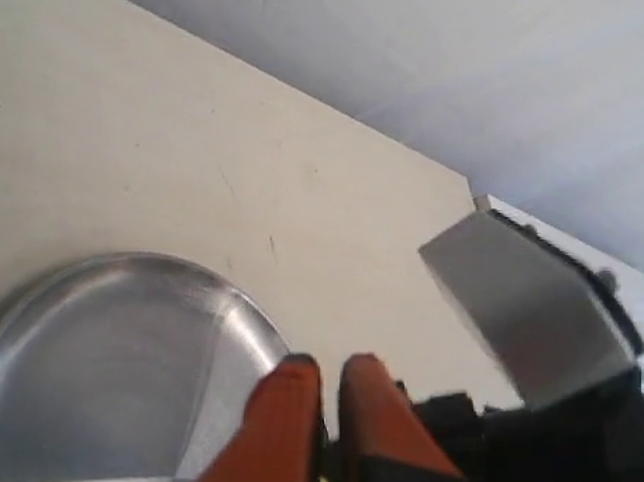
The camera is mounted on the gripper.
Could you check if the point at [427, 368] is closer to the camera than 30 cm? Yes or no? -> No
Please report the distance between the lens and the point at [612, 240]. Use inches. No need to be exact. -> 51 in
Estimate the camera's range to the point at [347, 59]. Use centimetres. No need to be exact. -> 79 cm
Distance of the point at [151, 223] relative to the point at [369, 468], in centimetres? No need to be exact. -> 37 cm
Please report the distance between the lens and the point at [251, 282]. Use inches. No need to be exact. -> 19 in
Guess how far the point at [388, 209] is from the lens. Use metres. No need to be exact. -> 0.69 m
